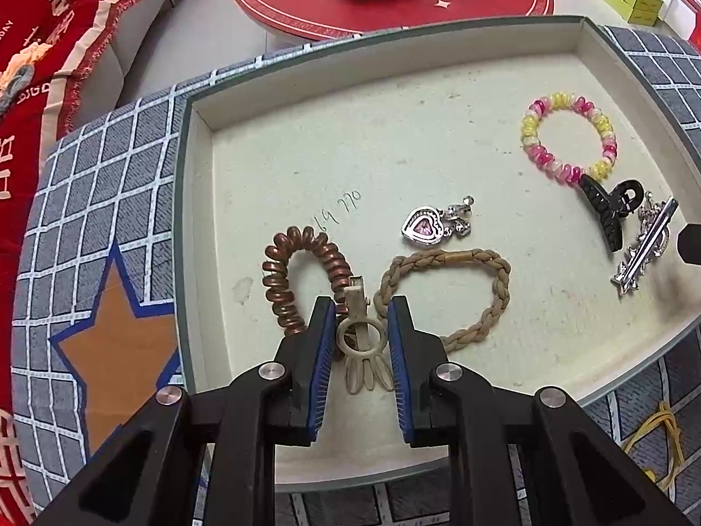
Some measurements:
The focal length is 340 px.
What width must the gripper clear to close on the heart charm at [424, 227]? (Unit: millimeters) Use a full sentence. The true width of the heart charm at [424, 227] is 19 mm.
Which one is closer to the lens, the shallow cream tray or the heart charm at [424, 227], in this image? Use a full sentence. Between the shallow cream tray and the heart charm at [424, 227], the lens is nearest to the heart charm.
